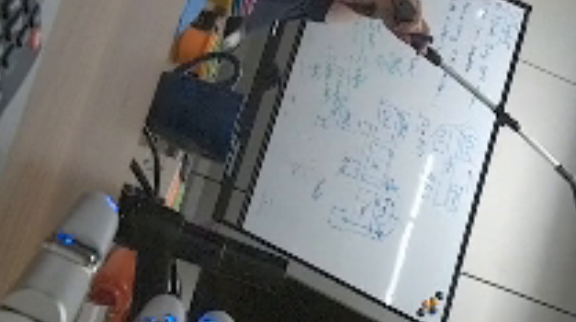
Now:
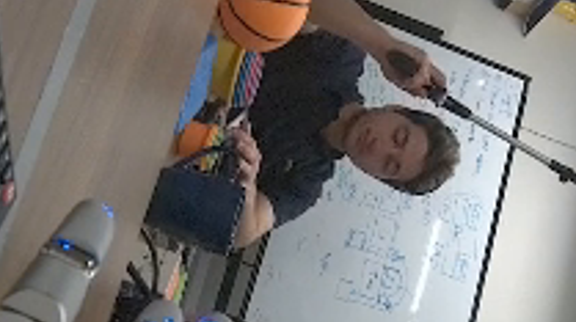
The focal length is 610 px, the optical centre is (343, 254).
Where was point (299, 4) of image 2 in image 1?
out of view
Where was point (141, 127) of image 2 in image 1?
[149, 10]
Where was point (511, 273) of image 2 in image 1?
[502, 207]
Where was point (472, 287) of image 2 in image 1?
[464, 219]
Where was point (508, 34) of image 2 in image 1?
out of view
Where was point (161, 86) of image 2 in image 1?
out of view
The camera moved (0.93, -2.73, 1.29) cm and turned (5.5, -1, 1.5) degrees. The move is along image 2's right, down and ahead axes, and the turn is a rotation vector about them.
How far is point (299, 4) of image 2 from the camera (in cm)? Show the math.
Match in image 1: out of view, so can't triangulate
Estimated depth ≈ 66.5 cm
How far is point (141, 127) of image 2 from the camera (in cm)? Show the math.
Match in image 1: (149, 10)
Lens distortion: small, but non-square pixels can throw off triangulation
Estimated depth ≈ 42.1 cm
